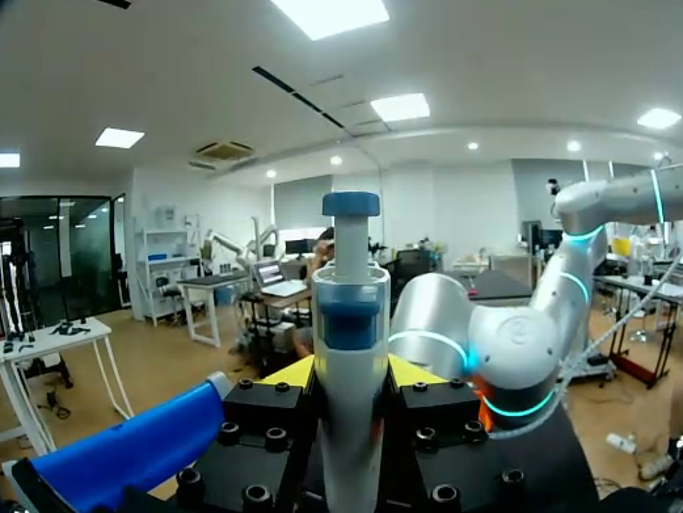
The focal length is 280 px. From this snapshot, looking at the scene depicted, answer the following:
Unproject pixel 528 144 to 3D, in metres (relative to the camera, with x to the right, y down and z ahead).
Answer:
(2.985, -1.782, 3.448)

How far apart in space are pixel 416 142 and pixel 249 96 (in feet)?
8.311

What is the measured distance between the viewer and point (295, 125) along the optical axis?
3243 millimetres

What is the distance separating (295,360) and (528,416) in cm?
253.9

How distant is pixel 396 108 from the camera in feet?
9.042

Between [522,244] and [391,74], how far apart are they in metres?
3.907

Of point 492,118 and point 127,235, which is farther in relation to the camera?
point 127,235

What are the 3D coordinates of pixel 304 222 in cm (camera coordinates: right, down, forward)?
(-81.9, -75.8, 615.3)

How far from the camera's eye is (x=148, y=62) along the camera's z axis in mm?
1355

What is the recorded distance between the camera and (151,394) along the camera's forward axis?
1709mm

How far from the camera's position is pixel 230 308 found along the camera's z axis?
4.497m

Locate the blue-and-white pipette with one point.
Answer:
(349, 360)

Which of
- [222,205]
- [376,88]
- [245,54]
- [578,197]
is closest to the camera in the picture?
[578,197]

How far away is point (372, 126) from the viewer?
11.336 feet

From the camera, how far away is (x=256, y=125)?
120.66 inches

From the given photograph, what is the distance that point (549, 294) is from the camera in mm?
333

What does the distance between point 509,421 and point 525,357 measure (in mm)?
106

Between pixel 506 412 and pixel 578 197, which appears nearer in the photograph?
pixel 506 412
